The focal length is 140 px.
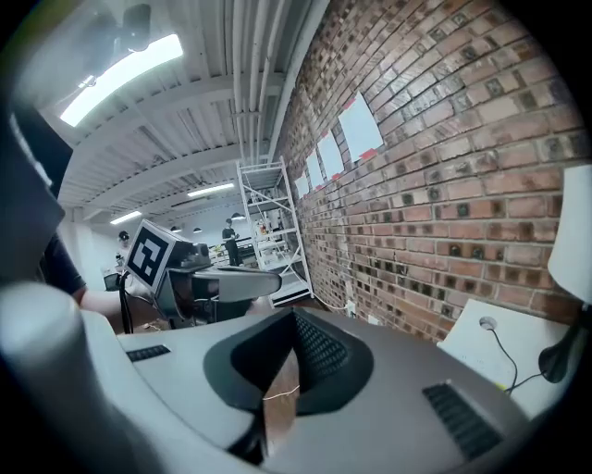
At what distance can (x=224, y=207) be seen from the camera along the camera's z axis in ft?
12.308

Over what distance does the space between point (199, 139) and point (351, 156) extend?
266.0 centimetres

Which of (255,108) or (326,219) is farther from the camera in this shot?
(255,108)

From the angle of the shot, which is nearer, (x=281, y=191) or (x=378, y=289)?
(x=378, y=289)

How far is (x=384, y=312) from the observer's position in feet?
2.106

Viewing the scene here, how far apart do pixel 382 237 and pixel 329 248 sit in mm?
553

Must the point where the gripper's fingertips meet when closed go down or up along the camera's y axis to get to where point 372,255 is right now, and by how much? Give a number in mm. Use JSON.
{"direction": "down", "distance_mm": 59}

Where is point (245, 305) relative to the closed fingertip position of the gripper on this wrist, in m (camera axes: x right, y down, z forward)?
(-0.062, 0.045, 0.072)

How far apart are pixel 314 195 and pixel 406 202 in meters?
0.800

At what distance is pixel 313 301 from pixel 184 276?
1.842 m

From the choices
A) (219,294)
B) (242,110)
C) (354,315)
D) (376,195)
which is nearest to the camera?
(219,294)

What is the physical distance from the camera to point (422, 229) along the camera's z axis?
402 mm

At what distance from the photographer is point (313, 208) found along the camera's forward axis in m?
1.264

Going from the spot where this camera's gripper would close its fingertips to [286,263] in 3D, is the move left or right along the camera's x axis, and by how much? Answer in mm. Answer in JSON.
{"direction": "left", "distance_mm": 98}

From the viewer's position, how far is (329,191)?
937 millimetres

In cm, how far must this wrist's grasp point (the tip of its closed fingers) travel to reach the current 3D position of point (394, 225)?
61.0

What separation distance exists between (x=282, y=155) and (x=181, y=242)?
194.4 cm

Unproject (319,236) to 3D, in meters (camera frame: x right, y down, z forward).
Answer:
(0.232, 0.012, 1.264)

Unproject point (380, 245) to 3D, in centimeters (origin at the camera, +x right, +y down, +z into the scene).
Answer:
(42.5, 5.2, 62.0)

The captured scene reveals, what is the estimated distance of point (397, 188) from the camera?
1.523 feet

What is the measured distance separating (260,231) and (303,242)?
1.880 feet

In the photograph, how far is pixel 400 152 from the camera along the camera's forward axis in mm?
398

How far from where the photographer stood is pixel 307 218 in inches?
56.98

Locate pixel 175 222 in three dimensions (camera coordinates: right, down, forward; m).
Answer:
(-3.596, -0.379, 3.441)

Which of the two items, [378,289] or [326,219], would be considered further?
[326,219]

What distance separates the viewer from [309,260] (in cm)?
169.1

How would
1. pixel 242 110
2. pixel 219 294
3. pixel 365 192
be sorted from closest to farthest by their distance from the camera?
1. pixel 219 294
2. pixel 365 192
3. pixel 242 110
